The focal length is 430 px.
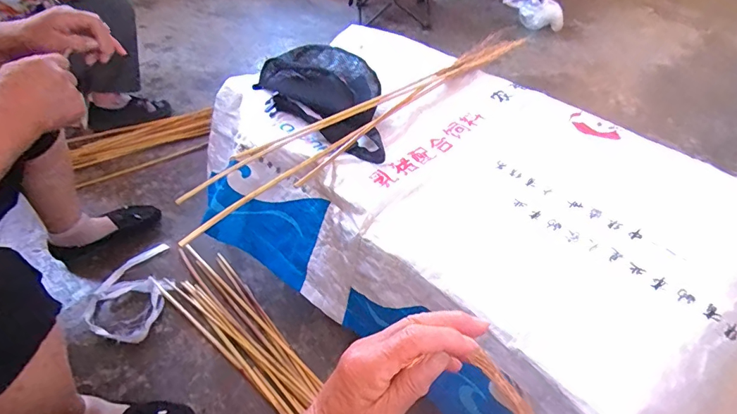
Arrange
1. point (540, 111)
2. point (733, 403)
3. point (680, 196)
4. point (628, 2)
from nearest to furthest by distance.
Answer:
point (733, 403) < point (680, 196) < point (540, 111) < point (628, 2)

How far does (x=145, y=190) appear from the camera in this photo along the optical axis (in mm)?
1195

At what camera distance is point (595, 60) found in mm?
1438

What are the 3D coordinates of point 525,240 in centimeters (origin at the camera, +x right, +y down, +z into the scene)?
(21.7, 4.6, 59.2)

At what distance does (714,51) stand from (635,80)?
0.319 m

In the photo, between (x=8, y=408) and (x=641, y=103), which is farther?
(x=641, y=103)

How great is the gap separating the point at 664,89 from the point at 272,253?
1.289 m

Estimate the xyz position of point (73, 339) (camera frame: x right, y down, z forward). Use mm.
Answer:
(-598, 268, 868)

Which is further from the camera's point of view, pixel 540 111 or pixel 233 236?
pixel 233 236

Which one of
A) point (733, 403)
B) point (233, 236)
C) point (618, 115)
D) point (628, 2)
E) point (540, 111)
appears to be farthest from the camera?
point (628, 2)

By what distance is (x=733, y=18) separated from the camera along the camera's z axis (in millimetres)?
1507

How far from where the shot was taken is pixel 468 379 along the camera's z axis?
57.9 centimetres

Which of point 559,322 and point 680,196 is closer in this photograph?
point 559,322

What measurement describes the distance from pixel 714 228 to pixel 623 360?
9.75 inches

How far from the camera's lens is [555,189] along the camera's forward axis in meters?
0.653

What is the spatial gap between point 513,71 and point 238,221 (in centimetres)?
105.1

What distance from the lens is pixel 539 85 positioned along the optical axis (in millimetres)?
1379

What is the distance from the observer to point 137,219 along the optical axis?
3.445 feet

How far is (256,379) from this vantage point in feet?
2.617

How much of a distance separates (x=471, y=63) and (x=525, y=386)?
0.622 meters

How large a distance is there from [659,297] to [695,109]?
1041mm

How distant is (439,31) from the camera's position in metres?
1.647

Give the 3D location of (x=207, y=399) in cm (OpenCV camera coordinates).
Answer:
(-29.2, 34.9, 77.6)
